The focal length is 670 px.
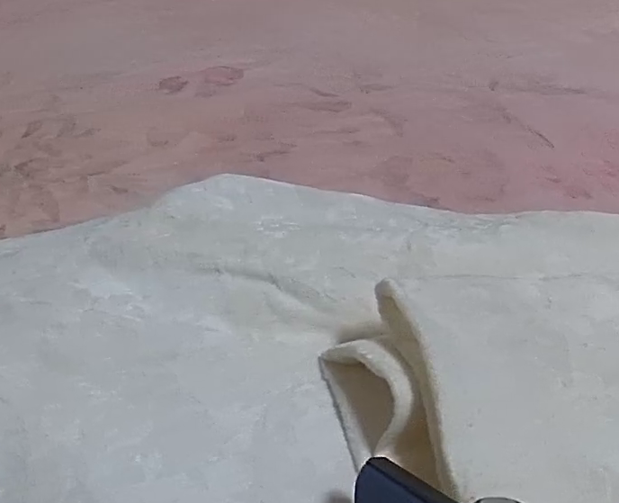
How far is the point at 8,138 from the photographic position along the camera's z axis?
304mm

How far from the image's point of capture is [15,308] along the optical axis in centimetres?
19.1

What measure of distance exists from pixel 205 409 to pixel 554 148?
25.3cm

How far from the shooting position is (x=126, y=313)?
200mm

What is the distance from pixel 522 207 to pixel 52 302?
20.9 cm

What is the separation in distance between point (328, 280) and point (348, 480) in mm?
71

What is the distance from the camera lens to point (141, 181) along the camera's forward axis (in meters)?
0.28

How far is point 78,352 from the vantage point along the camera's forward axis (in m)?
0.19

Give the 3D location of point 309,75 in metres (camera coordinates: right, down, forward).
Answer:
(0.002, -0.101, 0.383)

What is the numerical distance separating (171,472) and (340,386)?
0.06m

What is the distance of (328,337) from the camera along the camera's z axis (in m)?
0.21

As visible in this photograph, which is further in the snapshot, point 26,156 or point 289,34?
point 289,34

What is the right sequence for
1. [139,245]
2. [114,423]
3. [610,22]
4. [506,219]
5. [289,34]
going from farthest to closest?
[610,22] > [289,34] > [506,219] > [139,245] > [114,423]

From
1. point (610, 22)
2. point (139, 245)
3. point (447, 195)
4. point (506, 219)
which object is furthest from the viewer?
point (610, 22)

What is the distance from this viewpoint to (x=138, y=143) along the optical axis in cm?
30.8

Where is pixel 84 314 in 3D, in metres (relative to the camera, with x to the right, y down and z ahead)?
(-0.068, 0.019, 0.196)

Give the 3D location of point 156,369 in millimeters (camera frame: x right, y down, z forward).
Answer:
(-43, 34, 189)

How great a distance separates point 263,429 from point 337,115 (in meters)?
0.21

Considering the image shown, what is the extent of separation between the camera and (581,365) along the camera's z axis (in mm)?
207

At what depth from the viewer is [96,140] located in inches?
12.09

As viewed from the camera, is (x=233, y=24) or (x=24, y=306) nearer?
(x=24, y=306)

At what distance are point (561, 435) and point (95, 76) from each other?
0.30 meters

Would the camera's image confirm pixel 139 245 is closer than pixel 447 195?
Yes
